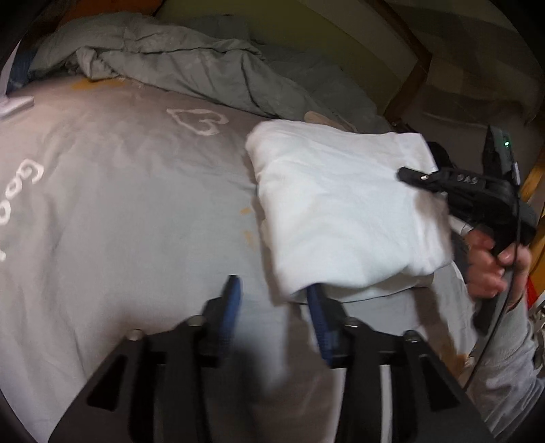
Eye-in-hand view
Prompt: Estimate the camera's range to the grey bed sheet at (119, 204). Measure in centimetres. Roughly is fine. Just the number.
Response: 12

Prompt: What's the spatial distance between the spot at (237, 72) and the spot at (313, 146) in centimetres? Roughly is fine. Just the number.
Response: 38

